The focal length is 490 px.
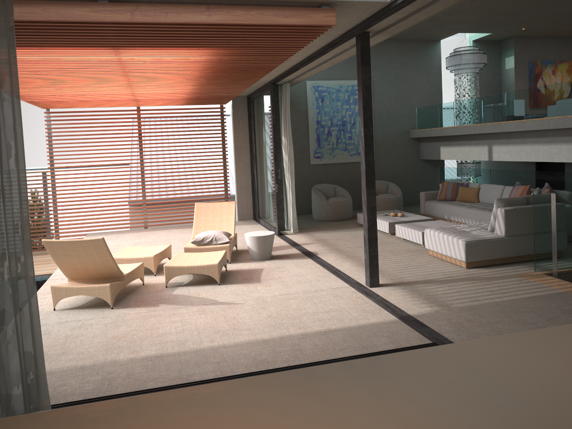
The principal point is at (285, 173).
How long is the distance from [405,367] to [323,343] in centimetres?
267

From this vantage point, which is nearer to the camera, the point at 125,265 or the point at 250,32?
the point at 250,32

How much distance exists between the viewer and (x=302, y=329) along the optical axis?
4584 mm

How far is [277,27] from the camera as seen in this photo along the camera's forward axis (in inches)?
175

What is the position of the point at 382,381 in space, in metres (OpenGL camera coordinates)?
(0.31, -0.68, -1.61)

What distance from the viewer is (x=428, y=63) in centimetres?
1292

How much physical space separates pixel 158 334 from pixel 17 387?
60.9 inches

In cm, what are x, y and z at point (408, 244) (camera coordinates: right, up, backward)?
(200, -117, -803)

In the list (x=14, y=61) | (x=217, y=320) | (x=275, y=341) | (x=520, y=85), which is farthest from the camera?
(x=520, y=85)

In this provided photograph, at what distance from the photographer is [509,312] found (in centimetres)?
472

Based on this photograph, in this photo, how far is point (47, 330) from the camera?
16.1ft

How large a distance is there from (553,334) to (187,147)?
53.1 feet

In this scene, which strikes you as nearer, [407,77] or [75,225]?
[407,77]

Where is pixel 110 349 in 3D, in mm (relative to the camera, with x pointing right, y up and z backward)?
(-1544, -1550, -4339)

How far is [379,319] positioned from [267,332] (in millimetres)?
1096

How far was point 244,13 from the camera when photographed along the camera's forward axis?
167 inches

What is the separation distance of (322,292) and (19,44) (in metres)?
4.05

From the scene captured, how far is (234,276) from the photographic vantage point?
6.63 meters

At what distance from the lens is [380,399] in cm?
150

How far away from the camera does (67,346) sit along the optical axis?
4.45 meters

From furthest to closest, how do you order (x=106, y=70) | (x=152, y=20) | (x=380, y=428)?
(x=106, y=70)
(x=152, y=20)
(x=380, y=428)

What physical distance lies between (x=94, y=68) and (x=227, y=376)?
4.22 m

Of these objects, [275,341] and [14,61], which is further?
[275,341]
